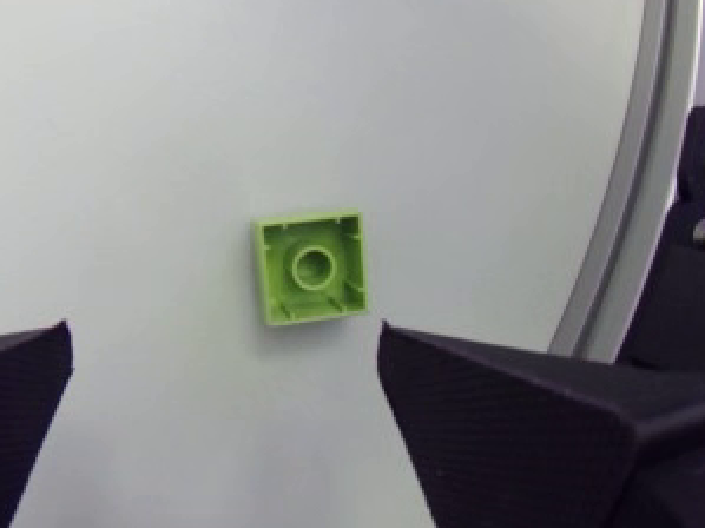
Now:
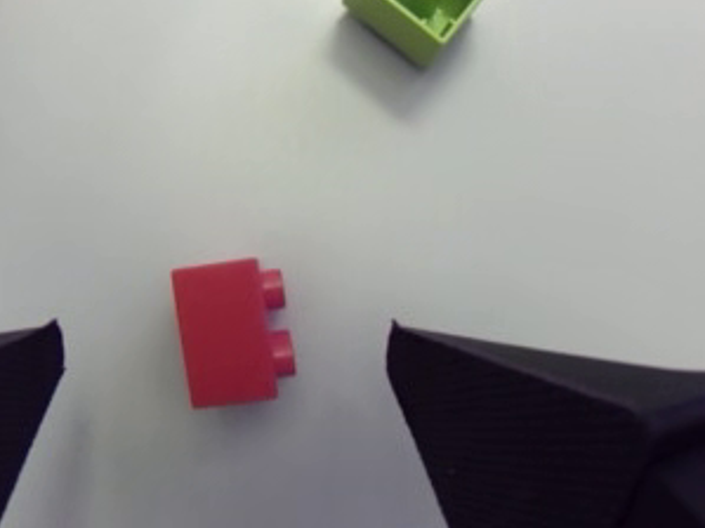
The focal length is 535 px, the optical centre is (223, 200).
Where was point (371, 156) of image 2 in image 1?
out of view
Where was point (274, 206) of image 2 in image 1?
out of view
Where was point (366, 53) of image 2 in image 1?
out of view
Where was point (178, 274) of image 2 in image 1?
out of view
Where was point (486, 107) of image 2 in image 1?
out of view
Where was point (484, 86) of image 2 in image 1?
out of view
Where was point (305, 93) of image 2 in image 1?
out of view
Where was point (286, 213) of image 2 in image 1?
out of view
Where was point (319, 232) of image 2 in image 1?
out of view
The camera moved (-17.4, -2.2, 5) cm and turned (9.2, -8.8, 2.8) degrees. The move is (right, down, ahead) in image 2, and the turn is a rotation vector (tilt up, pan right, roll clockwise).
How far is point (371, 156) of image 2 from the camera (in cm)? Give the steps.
In image 1: out of view, so can't triangulate
Depth by eye ≈ 14.4 cm
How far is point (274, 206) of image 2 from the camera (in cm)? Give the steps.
In image 1: out of view, so can't triangulate
Depth by eye ≈ 14.5 cm
